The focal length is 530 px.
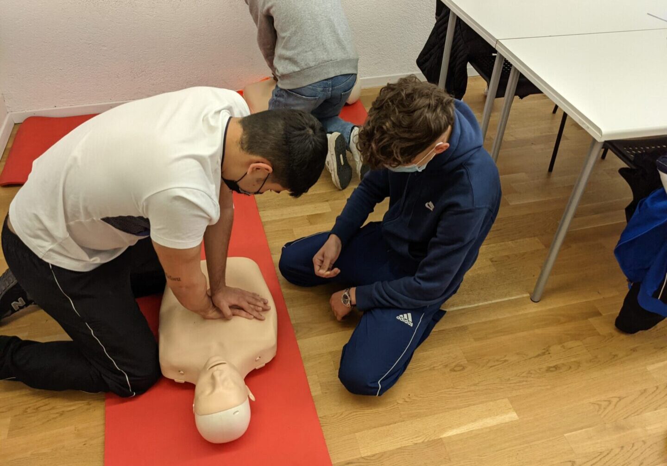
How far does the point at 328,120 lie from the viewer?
2.35 meters

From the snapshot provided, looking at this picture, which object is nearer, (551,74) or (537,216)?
(551,74)

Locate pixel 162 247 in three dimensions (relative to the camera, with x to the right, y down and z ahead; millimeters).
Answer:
(-375, 32, 1155)

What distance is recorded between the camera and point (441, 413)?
4.95 feet

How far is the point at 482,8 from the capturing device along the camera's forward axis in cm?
202

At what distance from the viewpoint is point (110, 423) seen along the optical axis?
1445mm

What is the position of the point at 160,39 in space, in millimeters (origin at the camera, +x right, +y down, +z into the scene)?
(-841, -941, 2562)

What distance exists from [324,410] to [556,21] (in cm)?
161

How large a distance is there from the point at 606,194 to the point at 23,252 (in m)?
2.18

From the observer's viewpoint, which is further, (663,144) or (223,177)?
(663,144)

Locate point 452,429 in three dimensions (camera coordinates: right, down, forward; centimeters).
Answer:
(33, 55, 148)

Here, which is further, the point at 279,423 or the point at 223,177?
the point at 279,423

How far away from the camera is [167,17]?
8.23ft

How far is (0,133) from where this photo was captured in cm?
244

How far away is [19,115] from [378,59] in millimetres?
1863

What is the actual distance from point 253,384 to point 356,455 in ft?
1.18

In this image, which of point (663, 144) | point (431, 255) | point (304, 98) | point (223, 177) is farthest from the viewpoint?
point (304, 98)

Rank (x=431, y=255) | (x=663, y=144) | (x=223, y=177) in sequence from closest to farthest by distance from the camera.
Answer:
1. (x=223, y=177)
2. (x=431, y=255)
3. (x=663, y=144)

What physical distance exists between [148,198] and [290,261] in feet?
2.57

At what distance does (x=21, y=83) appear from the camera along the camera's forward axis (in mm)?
2529

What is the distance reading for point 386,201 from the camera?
2236mm

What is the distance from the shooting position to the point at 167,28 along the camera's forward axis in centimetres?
254

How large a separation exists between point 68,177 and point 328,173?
1370 millimetres
